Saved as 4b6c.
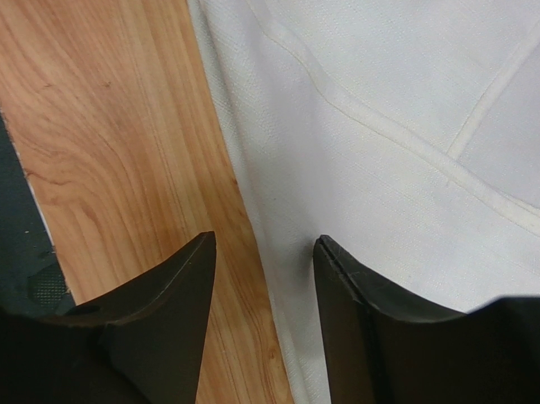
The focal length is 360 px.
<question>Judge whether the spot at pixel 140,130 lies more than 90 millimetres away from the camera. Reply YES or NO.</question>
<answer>YES</answer>
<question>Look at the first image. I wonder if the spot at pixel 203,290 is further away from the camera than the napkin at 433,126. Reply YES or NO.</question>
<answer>NO</answer>
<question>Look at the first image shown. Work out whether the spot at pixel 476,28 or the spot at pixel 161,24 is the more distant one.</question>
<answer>the spot at pixel 476,28</answer>
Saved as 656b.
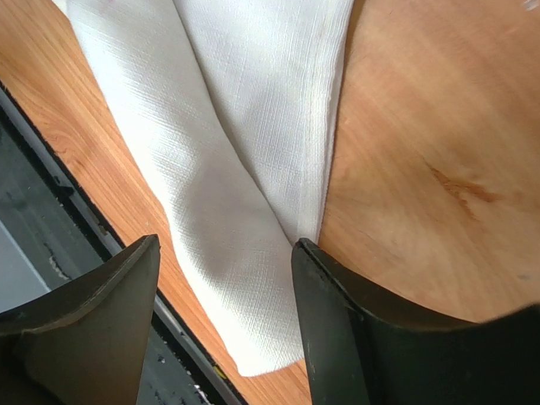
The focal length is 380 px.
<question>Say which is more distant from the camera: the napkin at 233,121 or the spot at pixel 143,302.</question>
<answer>the napkin at 233,121</answer>
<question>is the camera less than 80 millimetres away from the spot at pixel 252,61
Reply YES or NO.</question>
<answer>NO</answer>
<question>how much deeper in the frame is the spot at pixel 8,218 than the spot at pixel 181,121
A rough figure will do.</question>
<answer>193 millimetres</answer>
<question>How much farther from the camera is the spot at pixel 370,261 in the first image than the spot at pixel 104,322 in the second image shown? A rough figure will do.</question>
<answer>110 millimetres</answer>
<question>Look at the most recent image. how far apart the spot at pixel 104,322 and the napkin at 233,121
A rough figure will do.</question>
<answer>124 millimetres</answer>
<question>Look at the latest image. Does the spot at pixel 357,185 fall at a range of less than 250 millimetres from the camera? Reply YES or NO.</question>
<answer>YES</answer>
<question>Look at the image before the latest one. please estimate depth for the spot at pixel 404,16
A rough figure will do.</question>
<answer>180 millimetres</answer>
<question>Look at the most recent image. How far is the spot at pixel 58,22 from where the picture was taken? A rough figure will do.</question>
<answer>221 millimetres</answer>
